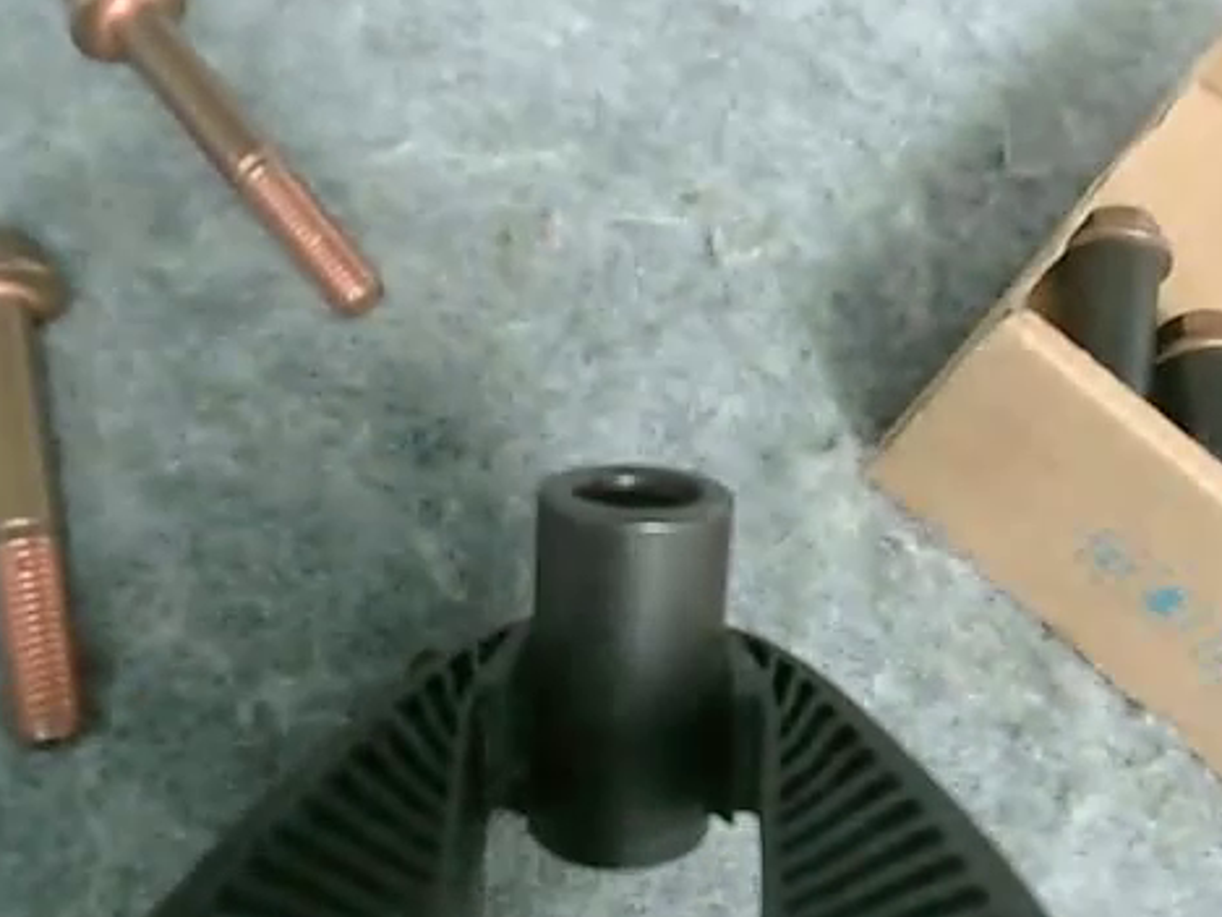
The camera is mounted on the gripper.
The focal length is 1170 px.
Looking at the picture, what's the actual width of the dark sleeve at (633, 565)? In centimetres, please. about 2.3 cm
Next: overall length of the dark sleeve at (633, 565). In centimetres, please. about 4.0 cm
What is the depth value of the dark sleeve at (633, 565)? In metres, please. about 0.110 m
